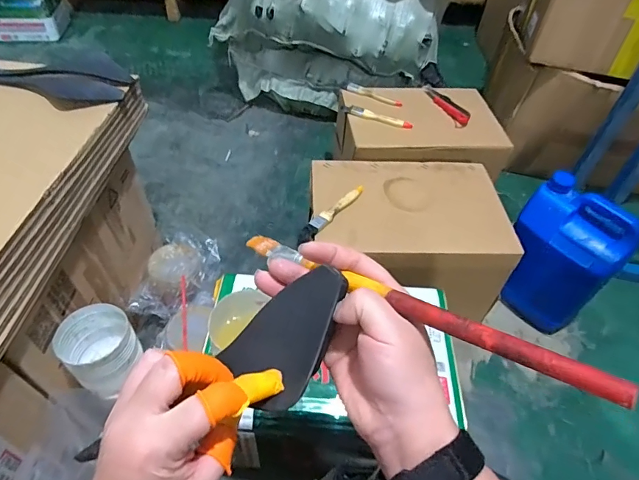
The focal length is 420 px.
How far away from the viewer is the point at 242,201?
1.079 m

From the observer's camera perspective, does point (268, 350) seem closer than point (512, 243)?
Yes

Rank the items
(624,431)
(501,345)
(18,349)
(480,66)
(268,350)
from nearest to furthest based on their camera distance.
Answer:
(501,345)
(268,350)
(18,349)
(624,431)
(480,66)

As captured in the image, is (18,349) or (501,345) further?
(18,349)

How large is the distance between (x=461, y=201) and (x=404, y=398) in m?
0.566

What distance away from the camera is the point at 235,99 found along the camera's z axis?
1.381 metres

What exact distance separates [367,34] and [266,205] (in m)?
0.511

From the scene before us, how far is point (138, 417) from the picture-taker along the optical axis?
230mm

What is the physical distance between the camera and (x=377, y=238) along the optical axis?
71.4cm

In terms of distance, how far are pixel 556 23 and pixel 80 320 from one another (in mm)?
1077

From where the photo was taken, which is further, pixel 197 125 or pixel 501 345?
pixel 197 125

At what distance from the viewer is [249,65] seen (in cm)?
134.0

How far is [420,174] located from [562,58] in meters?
0.473

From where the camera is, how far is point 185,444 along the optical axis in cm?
22.6

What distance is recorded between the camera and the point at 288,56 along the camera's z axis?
1296 mm

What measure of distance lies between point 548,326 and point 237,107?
108.1 cm

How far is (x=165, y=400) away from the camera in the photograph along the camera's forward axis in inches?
9.30

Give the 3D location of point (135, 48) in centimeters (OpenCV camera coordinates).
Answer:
(-68.1, -70.6, 154.2)

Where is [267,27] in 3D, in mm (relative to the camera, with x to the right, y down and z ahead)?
(-141, -576, 1133)

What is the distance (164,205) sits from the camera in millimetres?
1069

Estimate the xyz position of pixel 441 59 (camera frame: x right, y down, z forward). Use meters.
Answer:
(0.530, -0.786, 1.815)

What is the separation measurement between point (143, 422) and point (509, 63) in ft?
3.990

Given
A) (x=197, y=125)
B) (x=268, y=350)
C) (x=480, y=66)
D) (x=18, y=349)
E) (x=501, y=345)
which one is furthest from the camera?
(x=480, y=66)
